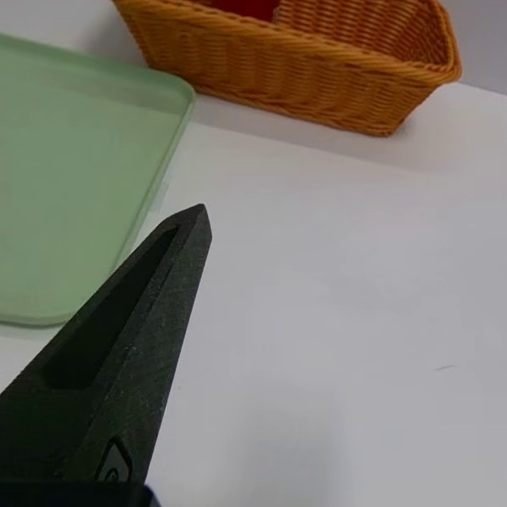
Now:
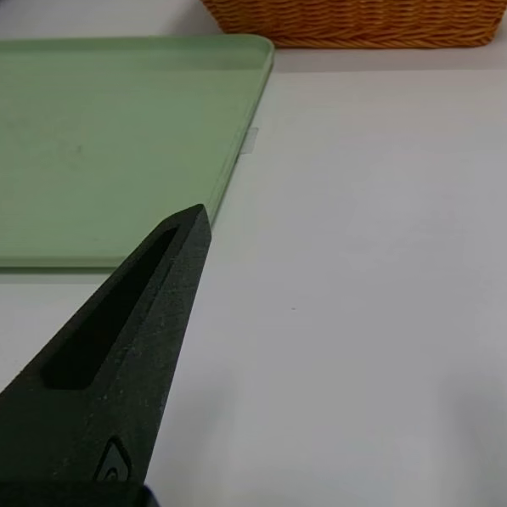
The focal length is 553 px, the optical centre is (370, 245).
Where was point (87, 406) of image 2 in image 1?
on the gripper
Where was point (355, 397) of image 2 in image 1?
[224, 479]
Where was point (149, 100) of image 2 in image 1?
[62, 127]
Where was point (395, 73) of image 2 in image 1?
[304, 149]
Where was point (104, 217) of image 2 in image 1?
[5, 259]
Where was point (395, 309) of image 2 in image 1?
[269, 398]
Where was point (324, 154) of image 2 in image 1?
[228, 226]
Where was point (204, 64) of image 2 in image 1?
[123, 95]
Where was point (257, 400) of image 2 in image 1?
hidden
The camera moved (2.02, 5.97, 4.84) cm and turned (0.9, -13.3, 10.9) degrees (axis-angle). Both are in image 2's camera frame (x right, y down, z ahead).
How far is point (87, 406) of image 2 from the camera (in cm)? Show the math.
In image 1: it moves with the camera, so can't triangulate
Depth by eye ≈ 6.9 cm
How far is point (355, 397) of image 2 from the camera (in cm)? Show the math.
In image 1: (224, 479)
Lens distortion: small
With the camera's turn undone = (224, 479) rotated by (-0.9, 13.3, -10.9) degrees = (401, 495)
Disparity in y = 495 - 397 = 98 px
Pixels from centre = 495 - 245 = 250 px
Depth = (focal length * move down - pixels from centre * move ahead) / disparity = (553 * 5.97 - 250 * 4.84) / 98 = (3301.41 - 1210) / 98 = 2091.41 / 98 = 21.3 cm
